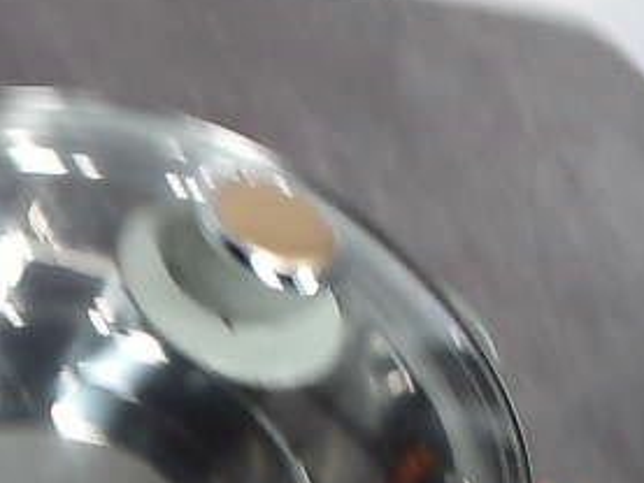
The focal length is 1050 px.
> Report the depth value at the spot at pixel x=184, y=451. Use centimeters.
43.8
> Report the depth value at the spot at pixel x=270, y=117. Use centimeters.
73.2
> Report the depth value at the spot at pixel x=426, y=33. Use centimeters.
97.1
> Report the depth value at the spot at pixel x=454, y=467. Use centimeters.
35.9
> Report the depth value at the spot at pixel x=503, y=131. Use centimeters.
89.3
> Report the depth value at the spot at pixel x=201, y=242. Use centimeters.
28.0
